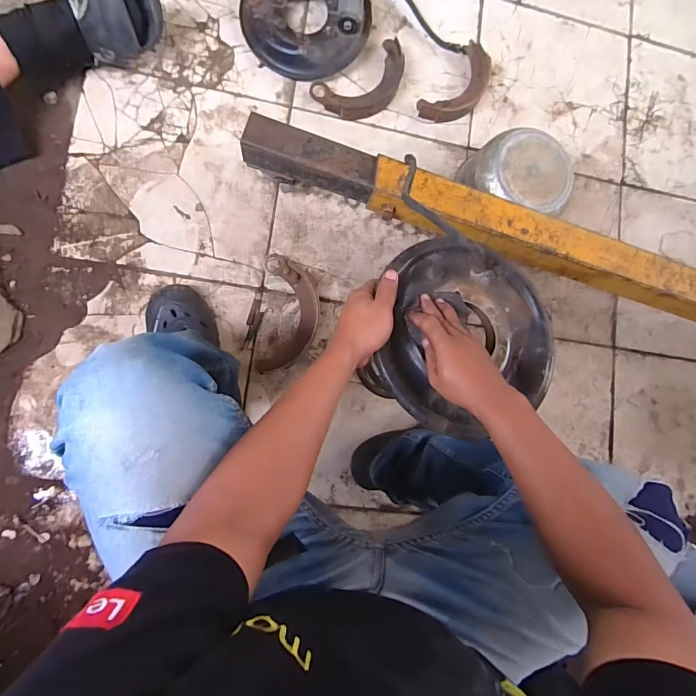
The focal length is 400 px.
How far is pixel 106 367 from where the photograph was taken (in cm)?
31.7

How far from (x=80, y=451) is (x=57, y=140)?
0.766 metres

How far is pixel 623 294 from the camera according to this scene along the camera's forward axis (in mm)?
786

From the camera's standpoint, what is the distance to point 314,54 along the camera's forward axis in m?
0.838

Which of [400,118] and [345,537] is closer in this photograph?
[345,537]

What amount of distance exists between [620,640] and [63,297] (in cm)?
92.0

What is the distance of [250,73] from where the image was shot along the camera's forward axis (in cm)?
85.0

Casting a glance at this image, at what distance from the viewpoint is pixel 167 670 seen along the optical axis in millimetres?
202

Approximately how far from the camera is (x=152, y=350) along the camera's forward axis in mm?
359

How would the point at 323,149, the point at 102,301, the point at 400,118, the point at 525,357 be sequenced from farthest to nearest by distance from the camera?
1. the point at 400,118
2. the point at 102,301
3. the point at 323,149
4. the point at 525,357

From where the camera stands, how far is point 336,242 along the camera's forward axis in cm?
83.9

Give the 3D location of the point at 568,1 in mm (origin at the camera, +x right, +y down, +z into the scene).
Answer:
(556, -874, 1011)

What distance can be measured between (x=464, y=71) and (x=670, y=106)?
55.5 centimetres

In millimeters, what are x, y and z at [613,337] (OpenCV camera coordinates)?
(616, -25, 929)

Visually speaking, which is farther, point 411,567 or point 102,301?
point 102,301

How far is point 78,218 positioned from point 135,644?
2.620 ft

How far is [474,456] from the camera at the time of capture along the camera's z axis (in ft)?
1.951

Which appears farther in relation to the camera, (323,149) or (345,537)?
(323,149)

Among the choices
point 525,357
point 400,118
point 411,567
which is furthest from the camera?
point 400,118

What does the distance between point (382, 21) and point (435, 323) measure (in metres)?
0.820

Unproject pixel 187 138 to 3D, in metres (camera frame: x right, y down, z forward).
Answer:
(-0.328, -0.428, 0.820)

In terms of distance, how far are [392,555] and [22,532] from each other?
658 mm

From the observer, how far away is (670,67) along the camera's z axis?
102.0 centimetres
